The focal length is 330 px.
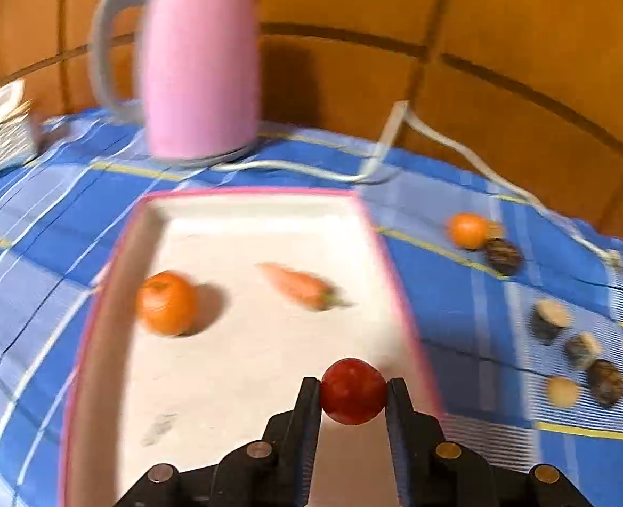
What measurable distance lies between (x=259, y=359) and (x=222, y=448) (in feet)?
0.19

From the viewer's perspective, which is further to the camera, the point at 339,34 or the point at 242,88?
the point at 339,34

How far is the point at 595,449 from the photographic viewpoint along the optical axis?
146mm

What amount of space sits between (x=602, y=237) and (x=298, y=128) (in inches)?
21.55

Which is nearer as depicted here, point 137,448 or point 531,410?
point 137,448

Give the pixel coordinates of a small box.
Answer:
[0, 134]

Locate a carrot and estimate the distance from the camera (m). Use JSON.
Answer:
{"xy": [298, 285], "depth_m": 0.214}

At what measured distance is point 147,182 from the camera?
32.9 centimetres

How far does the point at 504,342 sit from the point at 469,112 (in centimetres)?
34.4

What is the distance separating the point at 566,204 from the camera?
1.398 feet

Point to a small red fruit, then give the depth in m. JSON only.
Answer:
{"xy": [353, 390], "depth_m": 0.106}

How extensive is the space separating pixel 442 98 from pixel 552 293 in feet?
1.00

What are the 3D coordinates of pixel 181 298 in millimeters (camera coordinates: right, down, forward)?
(-75, 23, 177)

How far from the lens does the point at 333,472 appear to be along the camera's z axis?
140 millimetres

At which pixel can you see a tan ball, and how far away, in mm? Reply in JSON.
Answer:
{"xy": [562, 390], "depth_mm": 171}

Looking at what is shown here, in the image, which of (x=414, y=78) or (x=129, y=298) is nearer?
(x=129, y=298)

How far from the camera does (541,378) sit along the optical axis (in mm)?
198

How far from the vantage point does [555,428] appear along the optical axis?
0.16 metres

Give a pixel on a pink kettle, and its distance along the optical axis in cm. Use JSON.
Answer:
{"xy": [200, 62], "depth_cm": 28.1}

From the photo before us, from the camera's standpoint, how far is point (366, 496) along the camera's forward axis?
0.13m

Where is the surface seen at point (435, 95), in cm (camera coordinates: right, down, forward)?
(16.9, -23.5, 41.2)

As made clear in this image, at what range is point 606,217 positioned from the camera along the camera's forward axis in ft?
1.33
